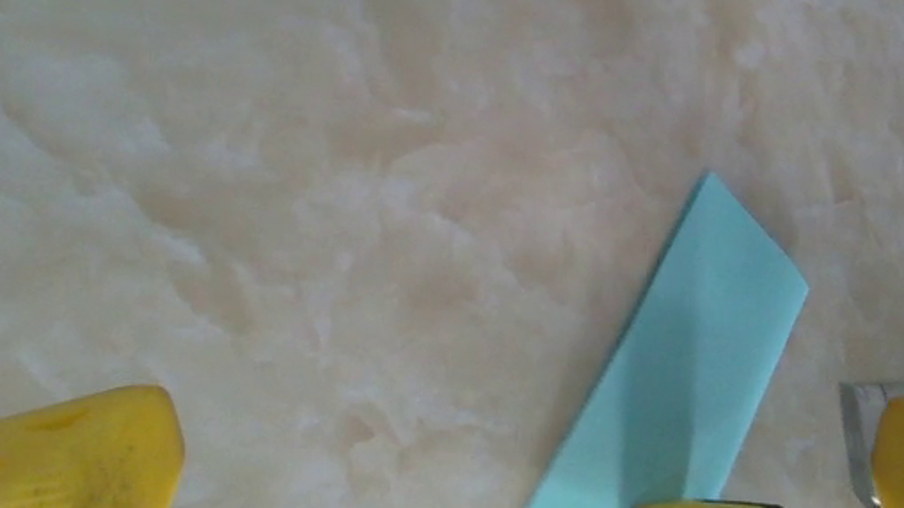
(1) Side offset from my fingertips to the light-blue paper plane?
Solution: 2.4 inches to the right
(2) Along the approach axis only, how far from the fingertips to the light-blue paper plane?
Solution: approx. 6.2 inches
